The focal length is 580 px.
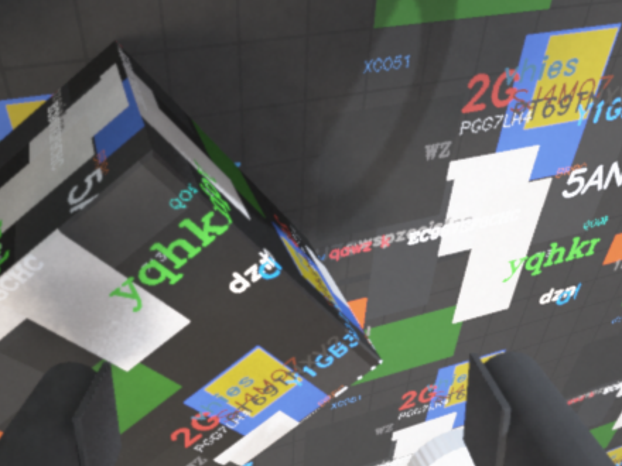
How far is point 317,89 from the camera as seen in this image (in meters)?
0.191

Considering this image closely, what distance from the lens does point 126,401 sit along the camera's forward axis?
14.9 centimetres

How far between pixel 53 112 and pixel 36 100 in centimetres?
1.3

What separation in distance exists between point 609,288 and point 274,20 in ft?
0.870

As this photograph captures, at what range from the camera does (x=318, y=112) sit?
0.197 metres

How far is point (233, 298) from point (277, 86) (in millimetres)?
77

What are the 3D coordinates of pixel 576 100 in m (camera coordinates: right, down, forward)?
(0.107, -0.054, 0.240)

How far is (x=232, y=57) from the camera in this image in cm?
17.4

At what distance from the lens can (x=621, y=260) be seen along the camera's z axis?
32.6 cm

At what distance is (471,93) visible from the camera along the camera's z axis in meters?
0.217

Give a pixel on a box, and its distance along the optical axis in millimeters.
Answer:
(89, 283), 123 millimeters

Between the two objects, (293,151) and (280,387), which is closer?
(280,387)

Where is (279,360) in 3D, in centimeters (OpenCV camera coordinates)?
(-0.9, 3.6, 16.2)

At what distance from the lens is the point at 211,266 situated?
0.132 metres

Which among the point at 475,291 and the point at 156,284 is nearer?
the point at 156,284

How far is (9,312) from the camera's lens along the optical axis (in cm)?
11.9

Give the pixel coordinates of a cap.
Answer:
(440, 463)

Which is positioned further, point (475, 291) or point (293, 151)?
point (475, 291)

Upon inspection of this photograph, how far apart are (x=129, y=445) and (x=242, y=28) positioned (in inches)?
4.86
